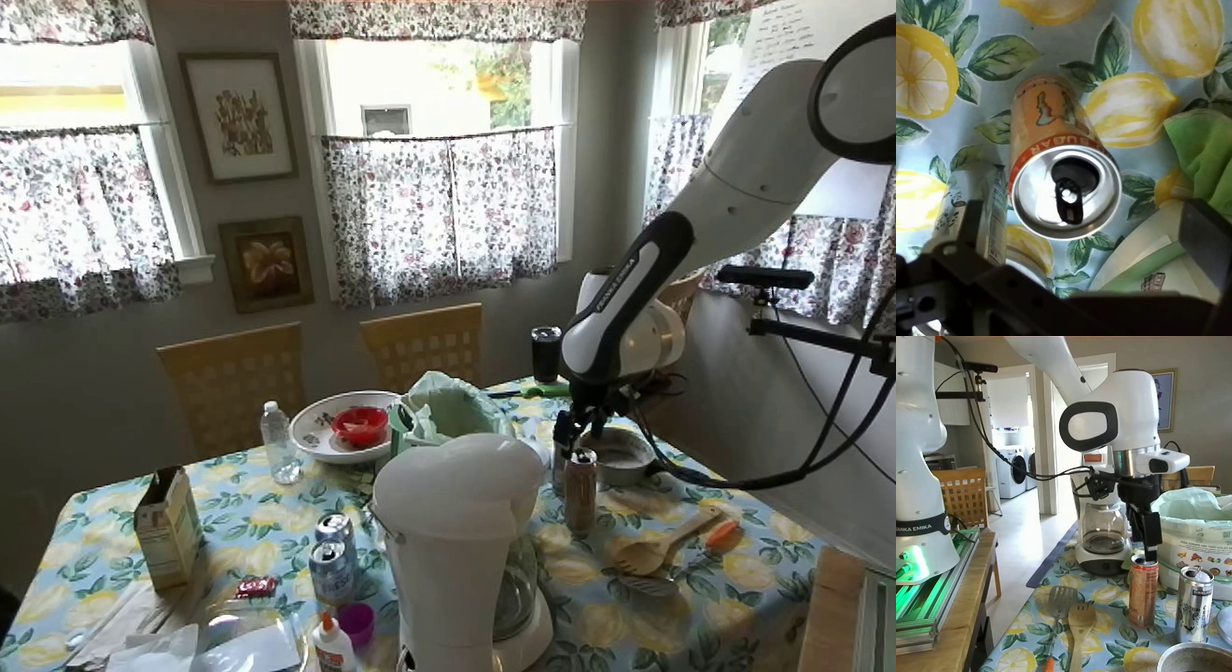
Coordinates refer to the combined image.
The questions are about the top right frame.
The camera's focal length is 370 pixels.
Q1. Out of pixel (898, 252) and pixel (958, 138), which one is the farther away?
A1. Pixel (898, 252).

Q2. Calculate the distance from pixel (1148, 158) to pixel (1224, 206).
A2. Approximately 0.075 meters.

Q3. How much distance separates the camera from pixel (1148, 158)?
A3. Approximately 0.351 meters.

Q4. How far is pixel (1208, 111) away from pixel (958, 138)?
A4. Approximately 0.215 meters.

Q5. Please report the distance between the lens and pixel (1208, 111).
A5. Approximately 0.322 meters.

